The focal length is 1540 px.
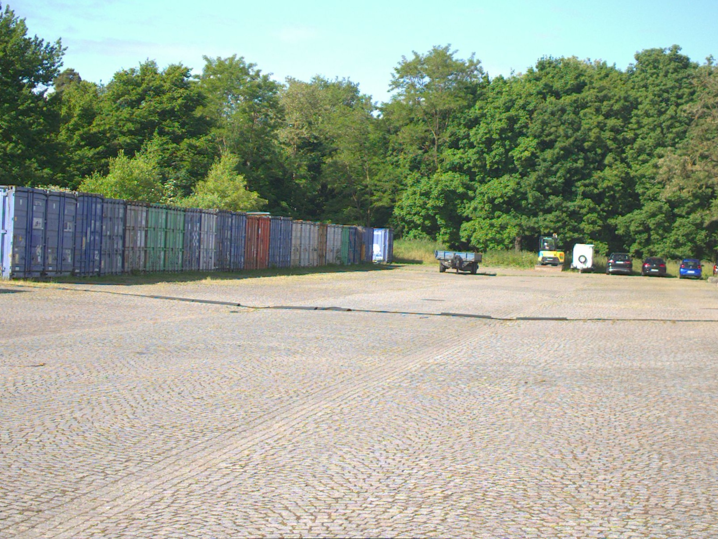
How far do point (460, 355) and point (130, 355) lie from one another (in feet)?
18.2

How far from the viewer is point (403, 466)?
11034mm

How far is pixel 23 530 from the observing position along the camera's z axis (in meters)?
8.35

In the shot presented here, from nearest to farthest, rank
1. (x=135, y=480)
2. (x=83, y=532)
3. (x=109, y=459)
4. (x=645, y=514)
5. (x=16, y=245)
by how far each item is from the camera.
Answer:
(x=83, y=532) → (x=645, y=514) → (x=135, y=480) → (x=109, y=459) → (x=16, y=245)

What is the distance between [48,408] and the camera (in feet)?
44.4

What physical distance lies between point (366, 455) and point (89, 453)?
6.76 ft

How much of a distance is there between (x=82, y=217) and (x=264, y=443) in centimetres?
3477

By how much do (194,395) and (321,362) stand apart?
16.7 ft

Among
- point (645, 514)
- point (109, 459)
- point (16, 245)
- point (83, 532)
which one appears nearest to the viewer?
point (83, 532)

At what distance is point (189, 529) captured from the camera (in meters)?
8.50

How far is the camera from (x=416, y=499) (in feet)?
31.0

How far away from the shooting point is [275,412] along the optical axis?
14.4 meters

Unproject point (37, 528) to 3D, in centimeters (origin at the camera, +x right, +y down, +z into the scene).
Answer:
(-178, 143, 850)

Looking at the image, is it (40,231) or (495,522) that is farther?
(40,231)

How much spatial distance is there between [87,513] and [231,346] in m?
12.9

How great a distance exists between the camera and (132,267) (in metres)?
51.4

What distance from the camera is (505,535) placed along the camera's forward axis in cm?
845

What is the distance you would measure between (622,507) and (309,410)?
5.79m

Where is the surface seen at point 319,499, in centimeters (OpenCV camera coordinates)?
(-24, 142, 958)

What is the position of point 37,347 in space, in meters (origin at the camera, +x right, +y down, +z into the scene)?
(-4.26, 1.03, 20.35)

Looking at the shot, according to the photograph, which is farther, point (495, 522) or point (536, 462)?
point (536, 462)

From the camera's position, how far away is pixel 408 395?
16.4 metres

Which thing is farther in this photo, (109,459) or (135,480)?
(109,459)
